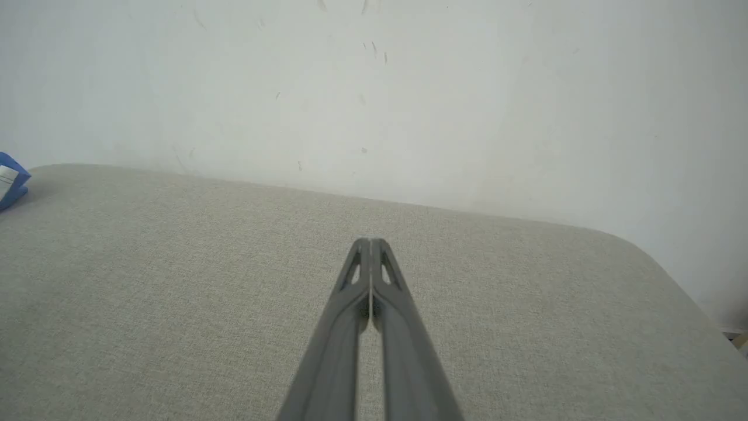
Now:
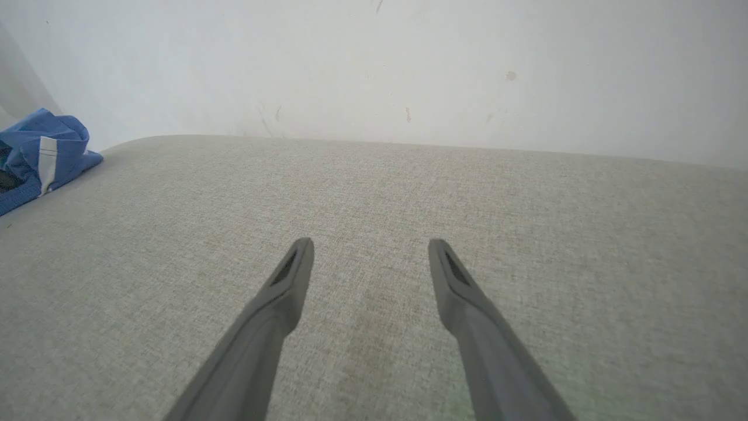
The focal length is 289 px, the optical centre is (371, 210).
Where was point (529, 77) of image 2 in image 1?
[367, 148]
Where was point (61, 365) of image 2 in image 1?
[67, 324]
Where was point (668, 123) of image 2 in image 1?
[441, 180]
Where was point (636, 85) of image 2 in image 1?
[422, 159]
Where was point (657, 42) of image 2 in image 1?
[430, 138]
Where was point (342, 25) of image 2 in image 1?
[244, 96]
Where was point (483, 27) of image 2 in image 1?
[339, 116]
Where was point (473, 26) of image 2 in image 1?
[333, 114]
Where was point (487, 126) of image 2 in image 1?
[345, 174]
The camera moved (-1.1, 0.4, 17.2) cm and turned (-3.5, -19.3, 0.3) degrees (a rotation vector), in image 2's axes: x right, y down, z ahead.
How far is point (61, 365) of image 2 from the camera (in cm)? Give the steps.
Match in image 1: (67, 324)
Lens distortion: too large to triangulate
Estimated depth: about 13.1 cm
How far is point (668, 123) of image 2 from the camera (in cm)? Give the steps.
Match in image 1: (441, 180)
Lens distortion: too large to triangulate
Estimated depth: about 28.5 cm
